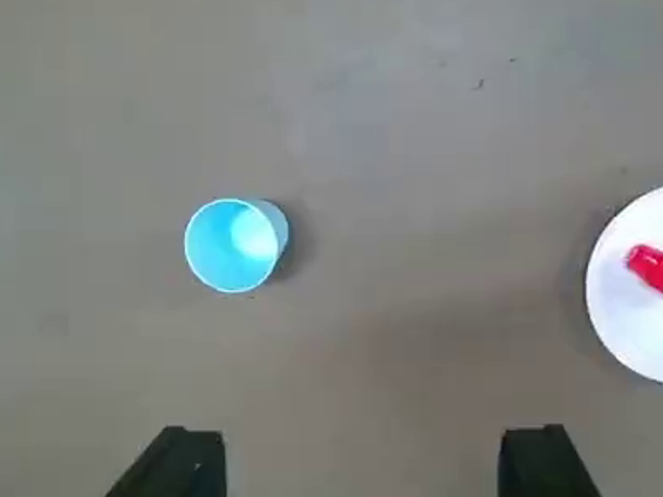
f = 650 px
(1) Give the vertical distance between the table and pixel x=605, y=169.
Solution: roughly 0 millimeters
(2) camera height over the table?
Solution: roughly 584 millimeters
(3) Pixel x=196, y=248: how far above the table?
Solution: roughly 52 millimeters
